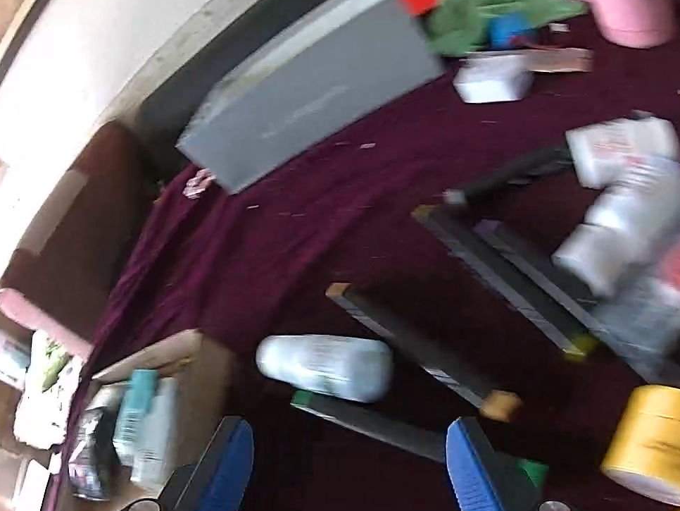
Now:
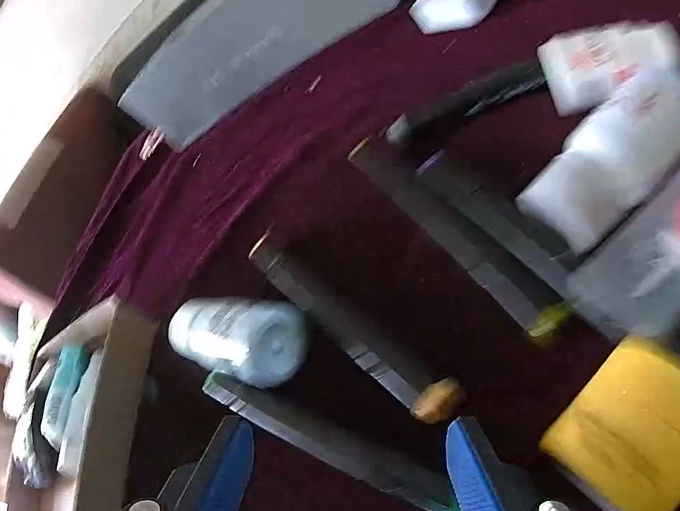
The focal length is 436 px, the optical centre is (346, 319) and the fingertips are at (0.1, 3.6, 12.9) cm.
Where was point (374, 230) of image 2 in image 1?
[442, 276]
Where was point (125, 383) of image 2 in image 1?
[199, 404]
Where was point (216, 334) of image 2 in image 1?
[314, 358]
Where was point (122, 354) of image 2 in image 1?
[198, 379]
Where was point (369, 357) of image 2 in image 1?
[443, 375]
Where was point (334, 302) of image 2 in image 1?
[412, 334]
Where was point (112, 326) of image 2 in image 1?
[197, 353]
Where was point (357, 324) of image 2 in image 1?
[433, 350]
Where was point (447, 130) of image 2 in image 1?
[496, 194]
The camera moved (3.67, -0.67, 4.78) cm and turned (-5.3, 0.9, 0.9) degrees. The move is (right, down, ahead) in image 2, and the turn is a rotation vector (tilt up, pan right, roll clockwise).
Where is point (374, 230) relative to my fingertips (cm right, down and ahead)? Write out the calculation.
Match in image 1: (442, 276)
Lens distortion: small
With the camera's turn undone = (442, 276) rotated by (5.3, -0.9, -0.9) degrees = (435, 234)
Disparity in x = 435 - 374 = 61 px
Pixels from centre = 435 - 346 = 89 px
Depth = (focal length * move right - pixels from centre * move ahead) / disparity = (436 * 3.67 - 89 * 4.78) / 61 = (1600.12 - 425.42) / 61 = 1174.7 / 61 = 19.3 cm
Right of the camera = (x - centre x) * depth / focal length = (374 - 346) * 19.3 / 436 = 1.2 cm
Down from the camera = (y - centre y) * depth / focal length = (230 - 319) * 19.3 / 436 = -3.9 cm
From the fingertips = (right, down, depth) - fingertips = (1.2, -3.9, 19.3) - (0.1, 3.6, 12.9) = (1.1, -7.5, 6.4) cm
Between the fingers? no
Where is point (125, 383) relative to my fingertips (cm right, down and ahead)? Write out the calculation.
Match in image 1: (199, 404)
Lens distortion: too large to triangulate
Depth by eye: about 24.6 cm
Right of the camera: about -13.8 cm
Down from the camera: about 4.0 cm
From the fingertips = (right, down, depth) - fingertips = (-13.8, 4.0, 24.6) - (0.1, 3.6, 12.9) = (-13.9, 0.4, 11.7) cm
Between the fingers? no
